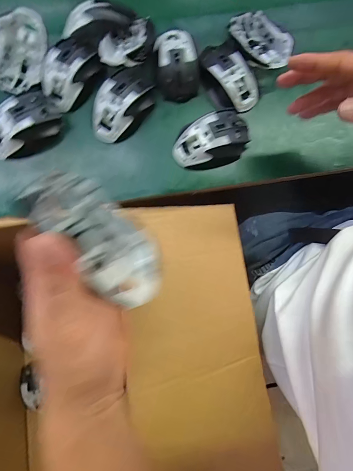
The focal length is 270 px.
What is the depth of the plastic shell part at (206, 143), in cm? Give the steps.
Opposite edges: (175, 140), (250, 140)
True size ≈ 11.2 cm
Size in pixels = 250 − 175 = 75 px
Depth = focal length × true size / size in pixels = 270 × 11.2 / 75 = 40.3 cm
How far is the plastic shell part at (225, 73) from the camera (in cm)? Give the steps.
Opposite edges: (208, 46), (245, 112)
True size ≈ 12.0 cm
Size in pixels = √((245 − 208)² + (112 − 46)²) = 76 px
Depth = focal length × true size / size in pixels = 270 × 12.0 / 76 = 42.6 cm
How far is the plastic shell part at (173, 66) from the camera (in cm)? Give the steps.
Opposite edges: (172, 29), (180, 103)
True size ≈ 11.7 cm
Size in pixels = √((180 − 172)² + (103 − 29)²) = 74 px
Depth = focal length × true size / size in pixels = 270 × 11.7 / 74 = 42.7 cm
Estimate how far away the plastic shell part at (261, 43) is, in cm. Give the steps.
Opposite edges: (230, 38), (293, 38)
True size ≈ 9.8 cm
Size in pixels = 293 − 230 = 63 px
Depth = focal length × true size / size in pixels = 270 × 9.8 / 63 = 42.0 cm
